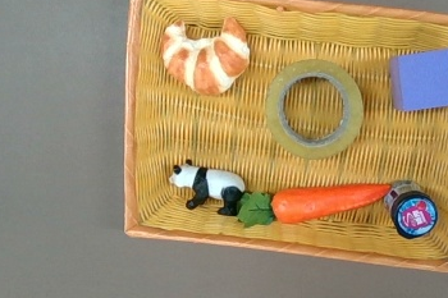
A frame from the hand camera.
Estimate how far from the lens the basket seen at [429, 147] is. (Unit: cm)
Approximately 60 cm

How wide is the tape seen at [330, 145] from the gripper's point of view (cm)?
Approximately 11 cm

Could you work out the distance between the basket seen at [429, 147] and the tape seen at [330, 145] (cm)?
Approximately 13 cm

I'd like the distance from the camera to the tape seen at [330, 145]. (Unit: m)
Approximately 0.56 m

